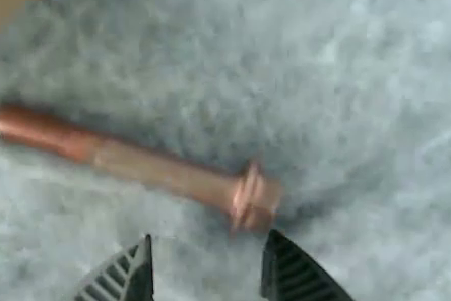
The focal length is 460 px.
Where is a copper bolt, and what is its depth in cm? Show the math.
Position in the image: (134, 163)
Edge pixels: (6, 103), (277, 207)
Span in the image = √((277 - 6)² + (207 - 103)²) = 290 px
Actual span ≈ 8.2 cm
Distance from the camera = focal length · actual span / span in the image = 460 · 8.2 / 290 = 13.0 cm
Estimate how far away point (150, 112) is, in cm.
13.1
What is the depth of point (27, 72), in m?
0.130
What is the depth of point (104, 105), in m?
0.131
